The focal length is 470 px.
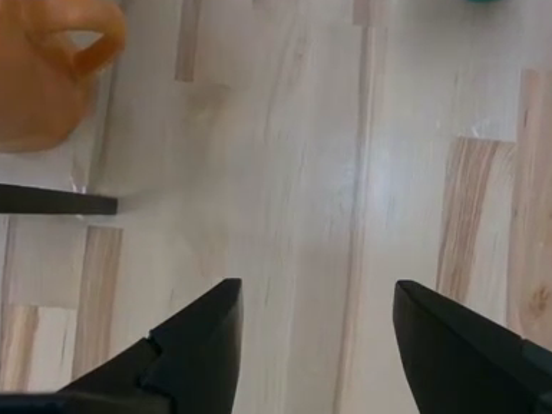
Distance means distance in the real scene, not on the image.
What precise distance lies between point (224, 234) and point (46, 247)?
111 mm

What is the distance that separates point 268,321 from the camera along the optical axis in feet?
0.940

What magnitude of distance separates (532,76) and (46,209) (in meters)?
0.292

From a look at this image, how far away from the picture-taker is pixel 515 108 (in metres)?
0.295

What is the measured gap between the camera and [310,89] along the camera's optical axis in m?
0.294

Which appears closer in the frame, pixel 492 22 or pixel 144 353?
pixel 144 353

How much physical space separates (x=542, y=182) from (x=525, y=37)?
0.094 meters

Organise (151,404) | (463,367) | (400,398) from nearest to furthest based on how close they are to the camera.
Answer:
(151,404)
(463,367)
(400,398)

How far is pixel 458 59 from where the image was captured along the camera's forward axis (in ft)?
0.971

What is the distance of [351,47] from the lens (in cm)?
29.6

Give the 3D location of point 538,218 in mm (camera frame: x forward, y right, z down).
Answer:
(291, 166, 7)

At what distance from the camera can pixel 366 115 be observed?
29.4cm

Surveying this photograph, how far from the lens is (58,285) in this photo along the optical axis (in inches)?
11.28

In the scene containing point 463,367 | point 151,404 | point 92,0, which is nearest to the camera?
point 151,404

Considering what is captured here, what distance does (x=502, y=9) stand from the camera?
29.8 centimetres

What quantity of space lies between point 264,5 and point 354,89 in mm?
79

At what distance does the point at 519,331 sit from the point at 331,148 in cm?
16.5

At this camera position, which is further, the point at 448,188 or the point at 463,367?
the point at 448,188

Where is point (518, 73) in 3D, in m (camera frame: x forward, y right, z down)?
(0.296, 0.155, -0.085)

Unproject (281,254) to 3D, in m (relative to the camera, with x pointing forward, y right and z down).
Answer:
(0.289, 0.004, 0.030)

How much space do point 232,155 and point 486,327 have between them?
22.9cm

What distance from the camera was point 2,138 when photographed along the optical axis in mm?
196

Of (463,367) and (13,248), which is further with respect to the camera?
(13,248)
